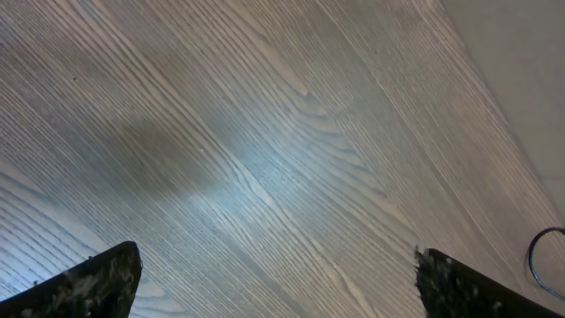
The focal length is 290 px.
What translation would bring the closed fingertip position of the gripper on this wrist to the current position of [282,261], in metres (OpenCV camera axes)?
(0.000, 0.095, 0.268)

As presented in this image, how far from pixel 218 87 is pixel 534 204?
0.584 metres

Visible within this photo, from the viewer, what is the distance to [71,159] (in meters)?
0.284

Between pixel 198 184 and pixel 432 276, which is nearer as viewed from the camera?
pixel 432 276

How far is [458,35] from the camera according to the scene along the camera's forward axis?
1.426 feet

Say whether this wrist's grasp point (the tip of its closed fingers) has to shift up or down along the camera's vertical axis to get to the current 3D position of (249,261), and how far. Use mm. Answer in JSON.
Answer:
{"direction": "down", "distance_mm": 90}

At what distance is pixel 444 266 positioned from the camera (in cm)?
8.2

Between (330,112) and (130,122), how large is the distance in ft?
0.771

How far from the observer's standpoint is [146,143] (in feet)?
1.003

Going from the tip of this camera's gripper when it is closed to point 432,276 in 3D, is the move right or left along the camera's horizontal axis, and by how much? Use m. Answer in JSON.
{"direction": "right", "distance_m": 0.047}

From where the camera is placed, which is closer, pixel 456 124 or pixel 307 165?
pixel 307 165

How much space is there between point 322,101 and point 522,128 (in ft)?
1.192

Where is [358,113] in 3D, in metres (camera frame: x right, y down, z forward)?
(0.102, -0.062, 0.387)

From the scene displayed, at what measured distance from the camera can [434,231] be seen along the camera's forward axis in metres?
0.441

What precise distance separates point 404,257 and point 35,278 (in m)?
0.450

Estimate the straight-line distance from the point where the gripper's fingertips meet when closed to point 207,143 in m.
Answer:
0.252

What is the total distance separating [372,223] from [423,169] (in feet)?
0.379

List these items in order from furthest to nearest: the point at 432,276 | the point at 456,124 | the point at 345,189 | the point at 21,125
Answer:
the point at 456,124, the point at 345,189, the point at 21,125, the point at 432,276

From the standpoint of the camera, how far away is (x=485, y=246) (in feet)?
1.572

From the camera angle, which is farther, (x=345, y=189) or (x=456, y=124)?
(x=456, y=124)

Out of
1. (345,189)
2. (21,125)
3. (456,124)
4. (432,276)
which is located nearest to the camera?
(432,276)

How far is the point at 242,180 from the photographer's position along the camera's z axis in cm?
34.1

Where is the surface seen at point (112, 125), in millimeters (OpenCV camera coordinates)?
(-177, -35, 294)

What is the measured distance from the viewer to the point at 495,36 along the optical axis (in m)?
0.402

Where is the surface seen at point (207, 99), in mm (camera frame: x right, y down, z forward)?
(-85, -68, 324)

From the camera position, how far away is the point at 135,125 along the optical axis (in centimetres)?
30.1

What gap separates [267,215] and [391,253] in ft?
0.657
